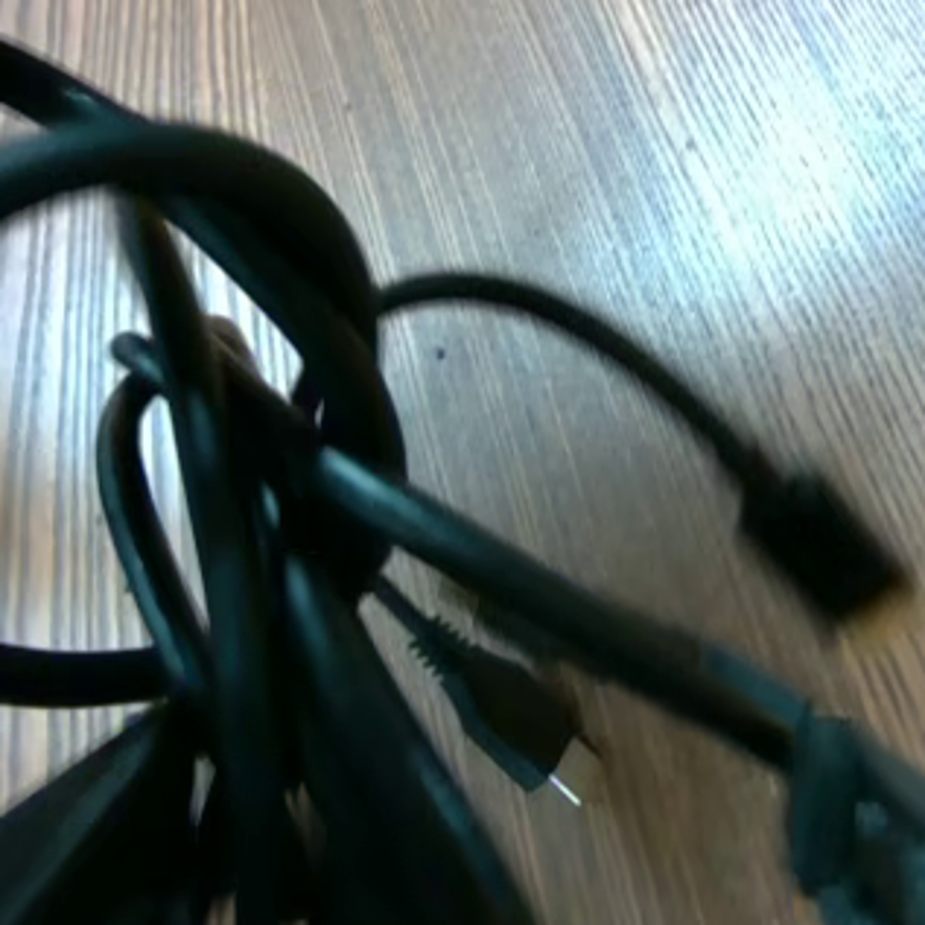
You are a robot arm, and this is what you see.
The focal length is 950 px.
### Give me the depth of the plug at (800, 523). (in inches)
~8.7 inches

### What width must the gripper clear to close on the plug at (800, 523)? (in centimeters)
~2.1 centimeters

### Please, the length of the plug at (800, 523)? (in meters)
~0.037 meters

